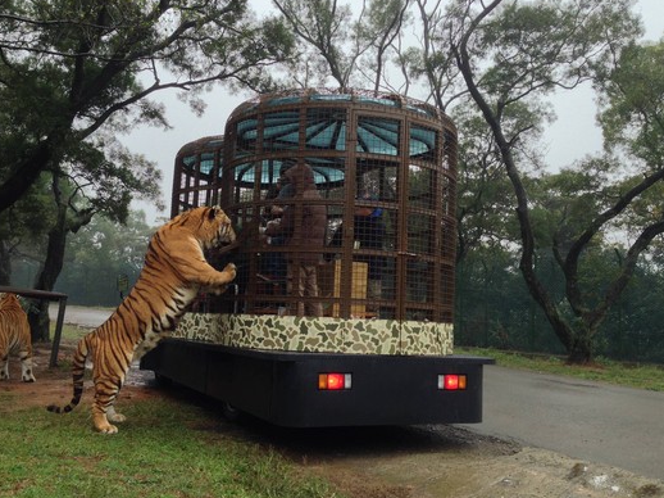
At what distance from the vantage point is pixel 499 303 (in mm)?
23083

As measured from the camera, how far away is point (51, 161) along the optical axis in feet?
42.7

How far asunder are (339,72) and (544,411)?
1612 centimetres

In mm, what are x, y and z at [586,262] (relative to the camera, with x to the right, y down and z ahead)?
(8592, 456, 21769)

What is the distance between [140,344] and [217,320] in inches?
32.9

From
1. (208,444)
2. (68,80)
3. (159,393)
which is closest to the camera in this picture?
(208,444)

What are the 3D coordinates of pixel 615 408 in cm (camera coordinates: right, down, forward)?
(401, 226, 910)

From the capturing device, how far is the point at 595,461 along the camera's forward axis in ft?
18.5

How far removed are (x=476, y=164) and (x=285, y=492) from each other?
20.6 m

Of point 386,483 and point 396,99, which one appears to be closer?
point 386,483

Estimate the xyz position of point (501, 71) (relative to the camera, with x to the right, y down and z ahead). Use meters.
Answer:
(5.05, -5.28, 19.14)

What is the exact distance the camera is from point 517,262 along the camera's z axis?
26249mm

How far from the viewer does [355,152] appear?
18.6 feet

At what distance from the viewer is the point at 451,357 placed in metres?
5.74

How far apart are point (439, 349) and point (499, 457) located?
1.06 metres

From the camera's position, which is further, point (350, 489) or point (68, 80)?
point (68, 80)

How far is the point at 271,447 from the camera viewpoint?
5.46m

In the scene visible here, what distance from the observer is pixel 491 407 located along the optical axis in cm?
879

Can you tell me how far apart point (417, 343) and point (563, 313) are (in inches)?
746

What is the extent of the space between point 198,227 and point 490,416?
177 inches

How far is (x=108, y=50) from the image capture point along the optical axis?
13479mm

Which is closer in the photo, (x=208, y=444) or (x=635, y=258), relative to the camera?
(x=208, y=444)

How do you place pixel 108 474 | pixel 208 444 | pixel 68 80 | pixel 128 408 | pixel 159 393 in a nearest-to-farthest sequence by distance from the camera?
pixel 108 474 → pixel 208 444 → pixel 128 408 → pixel 159 393 → pixel 68 80
